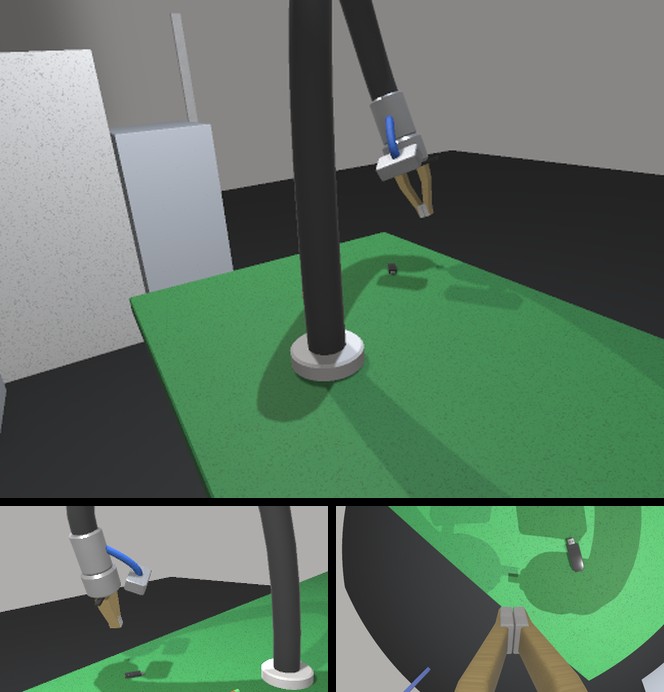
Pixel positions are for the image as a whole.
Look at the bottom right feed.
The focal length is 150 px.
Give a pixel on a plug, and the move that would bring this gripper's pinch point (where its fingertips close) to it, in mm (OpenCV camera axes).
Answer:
(574,555), offset (77, -65, 38)

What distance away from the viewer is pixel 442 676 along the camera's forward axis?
6.280ft

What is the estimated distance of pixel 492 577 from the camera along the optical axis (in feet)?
0.659

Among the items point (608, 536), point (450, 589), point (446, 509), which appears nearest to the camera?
point (608, 536)

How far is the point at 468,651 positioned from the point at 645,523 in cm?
154.3

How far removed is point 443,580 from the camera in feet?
3.869

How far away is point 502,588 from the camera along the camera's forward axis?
20.1 cm

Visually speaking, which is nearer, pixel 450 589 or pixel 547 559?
pixel 547 559

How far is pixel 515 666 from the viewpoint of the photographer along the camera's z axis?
4.135 feet

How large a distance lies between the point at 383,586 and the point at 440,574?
4.137 feet

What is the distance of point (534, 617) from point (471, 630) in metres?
1.148

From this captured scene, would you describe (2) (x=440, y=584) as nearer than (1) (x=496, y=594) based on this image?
No

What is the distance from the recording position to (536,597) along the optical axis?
0.189 metres

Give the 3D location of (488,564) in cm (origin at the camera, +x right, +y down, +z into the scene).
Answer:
(-1.6, -4.7, 19.5)

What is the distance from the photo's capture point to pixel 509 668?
4.268 ft

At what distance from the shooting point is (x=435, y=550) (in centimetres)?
109.4

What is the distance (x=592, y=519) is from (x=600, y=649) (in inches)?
7.26

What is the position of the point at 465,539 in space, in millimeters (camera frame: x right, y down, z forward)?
(-49, -84, 192)
